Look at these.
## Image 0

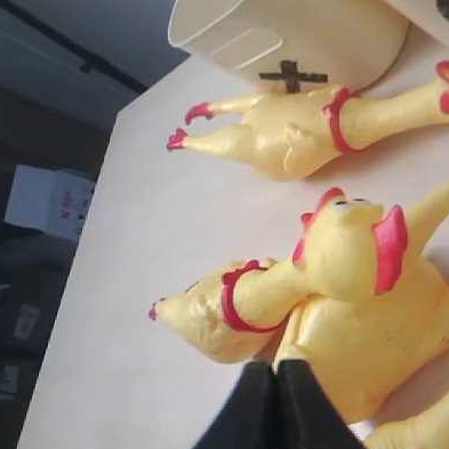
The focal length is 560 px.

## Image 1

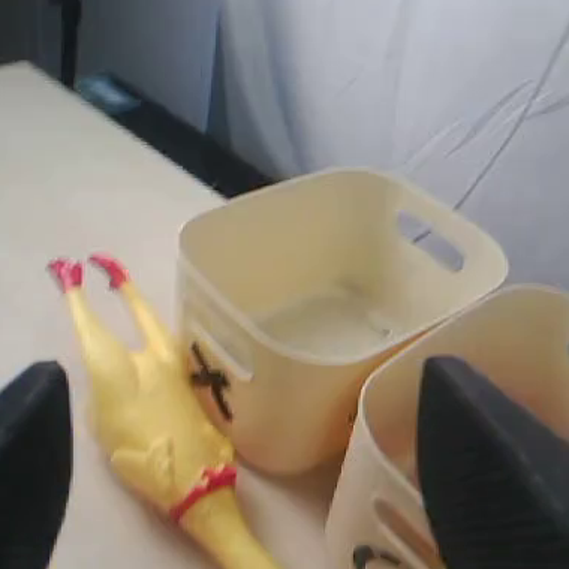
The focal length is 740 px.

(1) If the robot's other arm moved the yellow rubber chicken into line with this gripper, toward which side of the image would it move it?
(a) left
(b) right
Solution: b
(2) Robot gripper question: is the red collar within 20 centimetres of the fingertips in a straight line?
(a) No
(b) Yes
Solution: a
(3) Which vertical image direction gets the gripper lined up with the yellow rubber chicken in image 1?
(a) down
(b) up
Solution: a
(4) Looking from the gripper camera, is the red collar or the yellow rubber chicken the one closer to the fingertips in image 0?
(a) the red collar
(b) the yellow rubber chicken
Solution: a
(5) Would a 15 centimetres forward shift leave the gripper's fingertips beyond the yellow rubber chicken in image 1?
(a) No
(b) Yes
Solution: a
